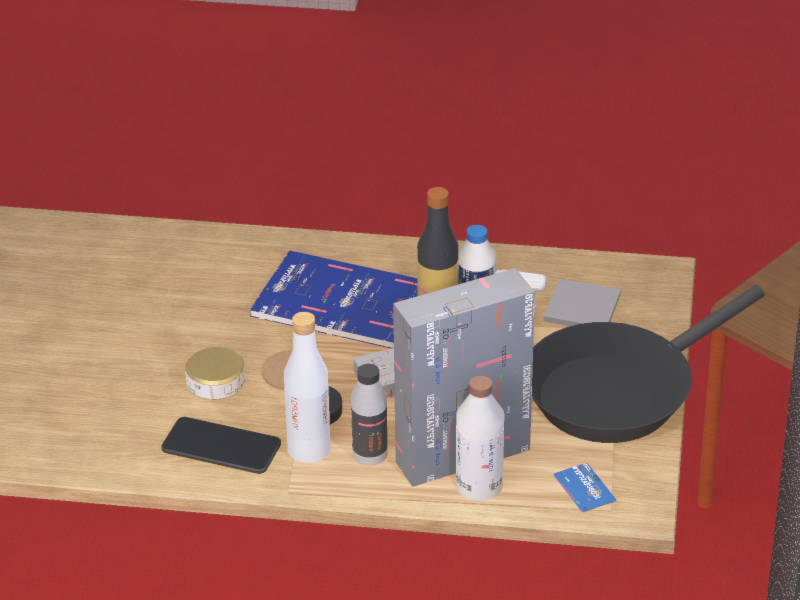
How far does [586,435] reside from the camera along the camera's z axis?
3.510m

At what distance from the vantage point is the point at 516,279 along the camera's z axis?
336.1 cm

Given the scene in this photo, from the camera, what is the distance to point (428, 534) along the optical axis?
15.511 ft

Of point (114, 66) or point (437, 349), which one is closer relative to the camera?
point (437, 349)

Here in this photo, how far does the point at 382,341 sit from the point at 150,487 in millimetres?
438

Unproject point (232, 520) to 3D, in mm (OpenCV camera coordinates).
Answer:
(-316, 416, 4763)

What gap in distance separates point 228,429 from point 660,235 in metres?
2.103

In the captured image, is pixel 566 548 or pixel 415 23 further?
pixel 415 23

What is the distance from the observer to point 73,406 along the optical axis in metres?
3.600

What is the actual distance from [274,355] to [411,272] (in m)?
0.287

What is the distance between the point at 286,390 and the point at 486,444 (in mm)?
287

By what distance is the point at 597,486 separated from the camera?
3.452m

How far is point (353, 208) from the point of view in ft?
18.206

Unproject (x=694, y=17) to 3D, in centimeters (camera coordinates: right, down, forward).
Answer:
(72.0, -69.0, 616.3)

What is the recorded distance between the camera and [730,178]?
18.459 ft

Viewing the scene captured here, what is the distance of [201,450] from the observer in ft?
11.517

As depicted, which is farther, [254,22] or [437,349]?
[254,22]
